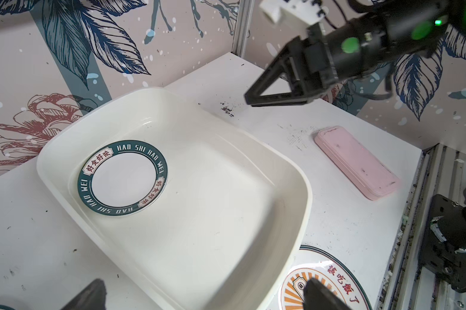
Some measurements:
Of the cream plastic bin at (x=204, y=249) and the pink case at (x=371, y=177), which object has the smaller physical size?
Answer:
the pink case
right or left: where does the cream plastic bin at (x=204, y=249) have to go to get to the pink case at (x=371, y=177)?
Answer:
right
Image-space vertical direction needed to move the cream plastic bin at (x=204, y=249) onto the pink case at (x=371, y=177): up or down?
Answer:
up
